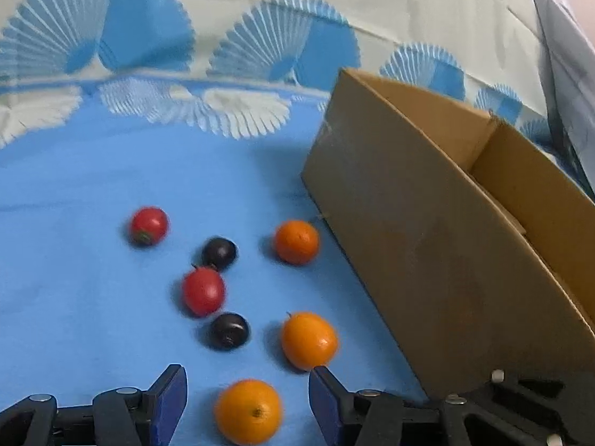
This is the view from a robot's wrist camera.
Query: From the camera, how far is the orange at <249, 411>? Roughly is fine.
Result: approximately 21 cm
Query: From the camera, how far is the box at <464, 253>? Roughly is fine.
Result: approximately 24 cm
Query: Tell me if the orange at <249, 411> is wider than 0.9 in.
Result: yes
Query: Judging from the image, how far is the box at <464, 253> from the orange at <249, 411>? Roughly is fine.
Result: approximately 17 cm
